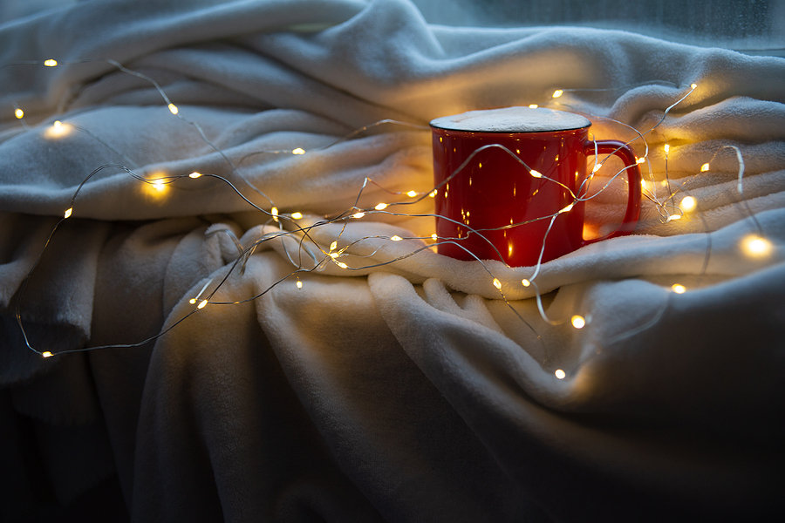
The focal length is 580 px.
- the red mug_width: 11.8 cm
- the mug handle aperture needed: 3.4 cm
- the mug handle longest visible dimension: 5.6 cm
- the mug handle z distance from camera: 34.3 cm
